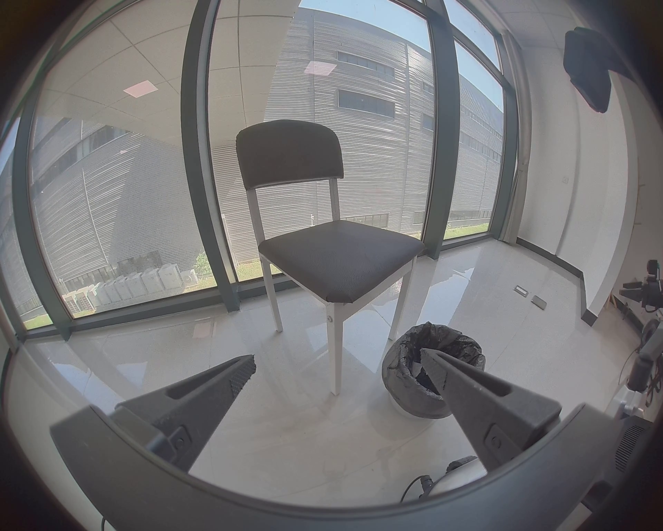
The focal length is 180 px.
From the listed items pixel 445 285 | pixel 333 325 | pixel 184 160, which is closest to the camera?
pixel 333 325

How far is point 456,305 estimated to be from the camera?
0.866 metres

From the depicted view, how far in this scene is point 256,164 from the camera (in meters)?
0.439

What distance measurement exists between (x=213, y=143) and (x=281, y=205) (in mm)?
449

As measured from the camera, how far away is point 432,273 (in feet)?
3.792

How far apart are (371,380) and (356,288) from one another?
1.456ft

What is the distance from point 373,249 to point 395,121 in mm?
1001

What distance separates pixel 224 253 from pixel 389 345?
0.851 meters

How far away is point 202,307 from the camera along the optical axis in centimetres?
85.2

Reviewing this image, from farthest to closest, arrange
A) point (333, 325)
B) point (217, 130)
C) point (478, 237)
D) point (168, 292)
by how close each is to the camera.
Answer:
point (478, 237)
point (168, 292)
point (217, 130)
point (333, 325)

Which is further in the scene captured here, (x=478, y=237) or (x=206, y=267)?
(x=478, y=237)

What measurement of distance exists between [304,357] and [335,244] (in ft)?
1.515

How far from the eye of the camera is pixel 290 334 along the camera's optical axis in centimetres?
73.9

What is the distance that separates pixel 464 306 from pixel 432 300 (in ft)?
0.669

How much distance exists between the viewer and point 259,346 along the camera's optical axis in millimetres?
677

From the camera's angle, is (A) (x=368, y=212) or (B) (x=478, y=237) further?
(B) (x=478, y=237)

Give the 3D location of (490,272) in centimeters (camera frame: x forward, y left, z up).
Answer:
(115.0, -128.2, -5.0)

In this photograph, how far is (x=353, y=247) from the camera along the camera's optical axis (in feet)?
1.454

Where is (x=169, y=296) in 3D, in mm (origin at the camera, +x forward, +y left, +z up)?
(808, 952, -174)

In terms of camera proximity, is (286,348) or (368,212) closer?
(286,348)

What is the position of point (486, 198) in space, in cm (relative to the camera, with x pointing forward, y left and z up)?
(160.6, -180.7, 79.0)

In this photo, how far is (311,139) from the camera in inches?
20.67

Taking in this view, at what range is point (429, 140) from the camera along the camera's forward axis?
101.9cm
